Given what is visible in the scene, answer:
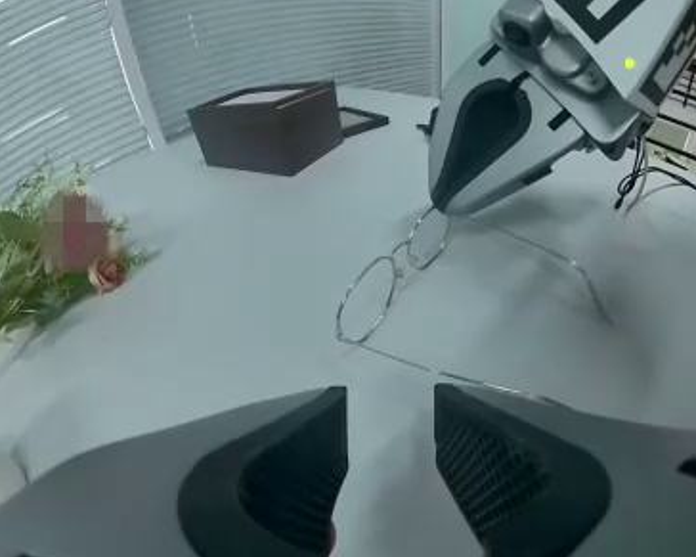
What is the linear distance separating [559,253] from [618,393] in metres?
0.120

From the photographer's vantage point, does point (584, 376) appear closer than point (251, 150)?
Yes

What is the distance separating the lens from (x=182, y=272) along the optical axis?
0.254 metres

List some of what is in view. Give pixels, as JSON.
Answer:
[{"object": "glasses", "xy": [369, 301]}]

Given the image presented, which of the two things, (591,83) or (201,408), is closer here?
(591,83)

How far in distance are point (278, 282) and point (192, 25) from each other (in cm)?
73.6

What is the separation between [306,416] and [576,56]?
191mm

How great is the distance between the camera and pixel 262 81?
0.687m

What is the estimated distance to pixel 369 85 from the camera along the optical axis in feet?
2.885

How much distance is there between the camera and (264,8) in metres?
0.570

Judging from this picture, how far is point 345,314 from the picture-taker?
19.4 centimetres

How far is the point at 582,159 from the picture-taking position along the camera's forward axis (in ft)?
0.977

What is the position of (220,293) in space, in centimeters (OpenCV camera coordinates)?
(-10.2, 1.3, 22.7)

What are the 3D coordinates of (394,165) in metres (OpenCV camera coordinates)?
(0.057, -0.142, 0.342)

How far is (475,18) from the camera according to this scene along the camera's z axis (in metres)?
0.955

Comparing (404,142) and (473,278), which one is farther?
(404,142)

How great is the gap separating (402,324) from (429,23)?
4.151 feet

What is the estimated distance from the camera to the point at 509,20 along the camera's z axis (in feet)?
0.326
